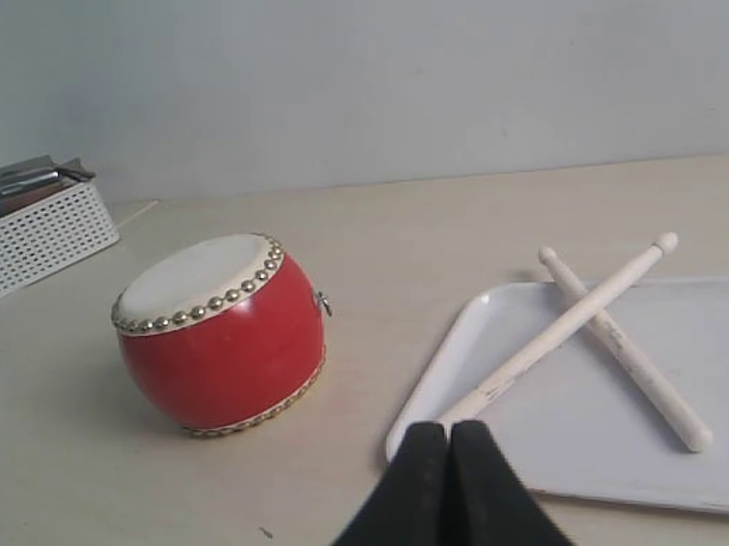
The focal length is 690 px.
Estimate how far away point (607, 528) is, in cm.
34.4
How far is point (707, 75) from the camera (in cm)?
60.6
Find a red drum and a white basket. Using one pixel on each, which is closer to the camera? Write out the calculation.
Red drum: pixel (220, 329), depth ~ 44.1 cm
White basket: pixel (47, 236), depth ~ 89.0 cm
Depths: 44.1 < 89.0
Answer: red drum
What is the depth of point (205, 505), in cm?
43.8
